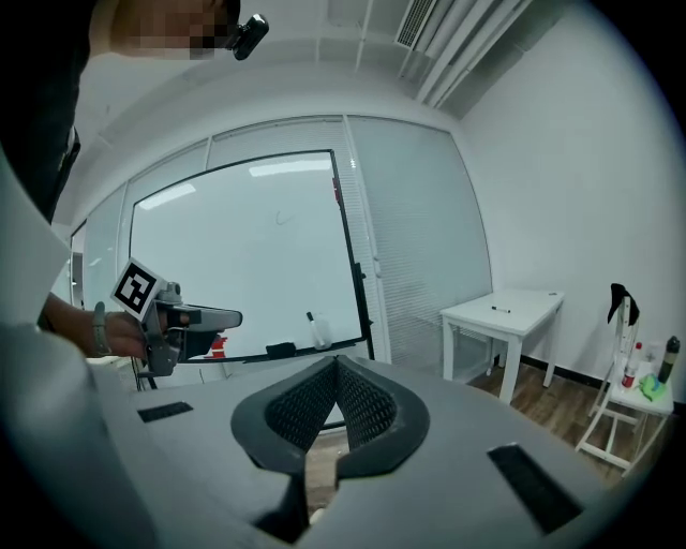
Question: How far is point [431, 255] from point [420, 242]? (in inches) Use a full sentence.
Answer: The 3D distance between point [431, 255] and point [420, 242] comes to 5.0 inches.

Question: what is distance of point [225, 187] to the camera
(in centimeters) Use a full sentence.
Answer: The distance from the camera to point [225, 187] is 59.1 centimeters.

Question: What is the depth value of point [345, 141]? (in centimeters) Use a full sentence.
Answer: Seen from the camera, point [345, 141] lies at a depth of 101.4 centimeters.

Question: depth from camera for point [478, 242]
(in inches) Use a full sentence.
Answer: Point [478, 242] appears at a camera distance of 46.7 inches.

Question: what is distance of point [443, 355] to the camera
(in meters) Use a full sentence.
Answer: The depth of point [443, 355] is 1.084 meters.

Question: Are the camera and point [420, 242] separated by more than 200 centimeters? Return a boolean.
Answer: false

